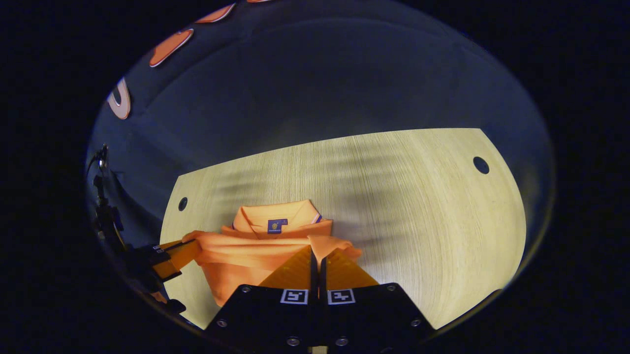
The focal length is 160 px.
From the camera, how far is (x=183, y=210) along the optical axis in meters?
0.372

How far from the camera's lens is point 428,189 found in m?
0.240

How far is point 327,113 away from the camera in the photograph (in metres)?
0.280

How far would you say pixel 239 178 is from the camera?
381mm

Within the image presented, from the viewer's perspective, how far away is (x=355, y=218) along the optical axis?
0.251 meters

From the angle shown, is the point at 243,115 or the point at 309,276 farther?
the point at 243,115

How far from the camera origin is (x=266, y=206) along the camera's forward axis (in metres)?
0.299

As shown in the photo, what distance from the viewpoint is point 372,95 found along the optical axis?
235 millimetres

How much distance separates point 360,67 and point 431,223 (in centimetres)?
31.2

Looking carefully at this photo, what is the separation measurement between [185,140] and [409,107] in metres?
0.548

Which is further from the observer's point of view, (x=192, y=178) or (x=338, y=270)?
(x=192, y=178)

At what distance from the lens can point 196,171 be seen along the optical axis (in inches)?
18.30

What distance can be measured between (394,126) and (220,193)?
1.571 ft

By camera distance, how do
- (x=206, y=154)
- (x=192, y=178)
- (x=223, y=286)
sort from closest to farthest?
(x=223, y=286) < (x=206, y=154) < (x=192, y=178)

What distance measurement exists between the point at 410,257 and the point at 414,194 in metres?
0.126

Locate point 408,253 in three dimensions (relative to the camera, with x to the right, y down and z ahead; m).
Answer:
(0.144, 0.128, 0.190)

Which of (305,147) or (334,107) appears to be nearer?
(334,107)

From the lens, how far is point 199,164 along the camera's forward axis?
412 millimetres

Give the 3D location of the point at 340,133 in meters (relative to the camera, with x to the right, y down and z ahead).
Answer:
(0.057, -0.122, 0.342)

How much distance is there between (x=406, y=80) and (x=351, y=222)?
0.308 m

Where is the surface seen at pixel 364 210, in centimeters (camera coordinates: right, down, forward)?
(8.3, 5.7, 25.5)

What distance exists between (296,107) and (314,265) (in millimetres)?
278

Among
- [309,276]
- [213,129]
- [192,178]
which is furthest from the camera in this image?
[192,178]
